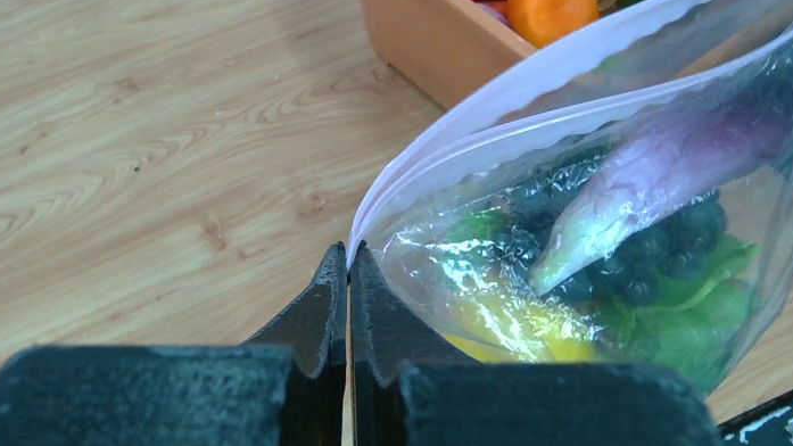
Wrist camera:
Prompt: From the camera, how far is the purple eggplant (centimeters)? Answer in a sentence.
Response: I'd say 17.8 cm.

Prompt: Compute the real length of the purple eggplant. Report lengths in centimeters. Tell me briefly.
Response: Roughly 9.6 cm at its longest.

